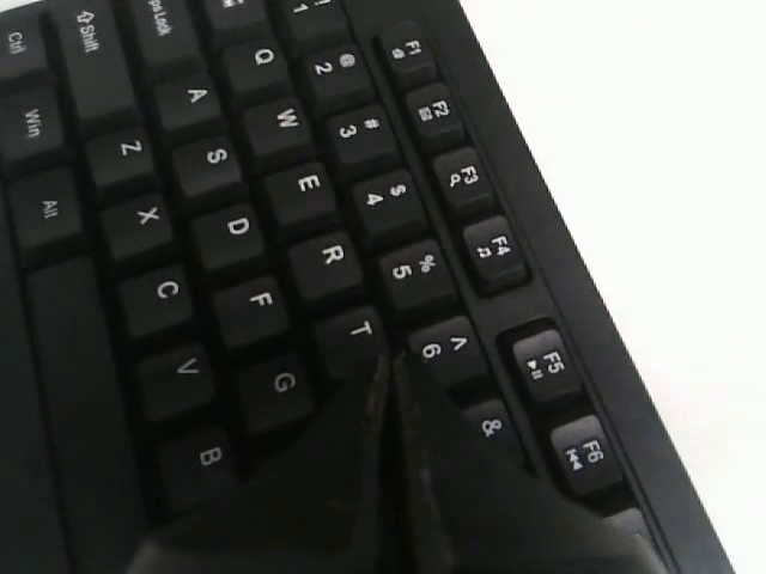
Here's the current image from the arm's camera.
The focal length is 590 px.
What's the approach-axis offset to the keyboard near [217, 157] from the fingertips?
Along the gripper's pointing direction, the keyboard near [217, 157] lies ahead of the fingertips by 4.2 cm.
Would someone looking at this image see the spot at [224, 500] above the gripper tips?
No.
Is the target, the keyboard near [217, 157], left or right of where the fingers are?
Horizontally, the keyboard near [217, 157] is offset from the gripper to the left.
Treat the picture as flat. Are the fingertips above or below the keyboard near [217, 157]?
The fingertips appear below the keyboard near [217, 157] in the picture.
